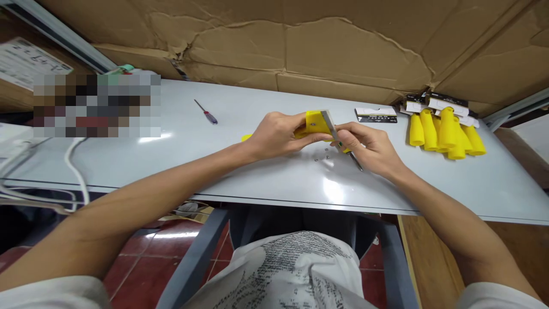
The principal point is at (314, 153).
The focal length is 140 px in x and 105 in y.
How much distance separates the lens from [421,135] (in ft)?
1.094

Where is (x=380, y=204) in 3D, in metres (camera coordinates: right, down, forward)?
(0.121, 0.125, 0.253)

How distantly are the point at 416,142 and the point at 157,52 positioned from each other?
26.95 inches

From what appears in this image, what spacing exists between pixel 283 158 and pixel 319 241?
0.335 meters

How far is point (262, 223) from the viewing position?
532mm

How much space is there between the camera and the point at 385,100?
1.362ft

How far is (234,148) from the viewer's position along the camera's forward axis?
202 millimetres

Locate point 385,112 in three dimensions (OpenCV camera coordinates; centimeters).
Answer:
(19.5, -15.0, 37.9)

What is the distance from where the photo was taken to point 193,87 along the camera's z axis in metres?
0.381

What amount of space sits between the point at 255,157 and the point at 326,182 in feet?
0.469

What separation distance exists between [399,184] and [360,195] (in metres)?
0.078

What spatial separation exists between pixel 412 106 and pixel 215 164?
0.475 meters

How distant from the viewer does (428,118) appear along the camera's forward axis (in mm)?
358

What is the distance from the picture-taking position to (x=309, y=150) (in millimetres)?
297

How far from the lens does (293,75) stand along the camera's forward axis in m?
0.367

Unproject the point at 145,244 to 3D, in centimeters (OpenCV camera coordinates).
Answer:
(-95.9, 69.2, 78.7)

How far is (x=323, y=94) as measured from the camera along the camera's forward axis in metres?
0.418
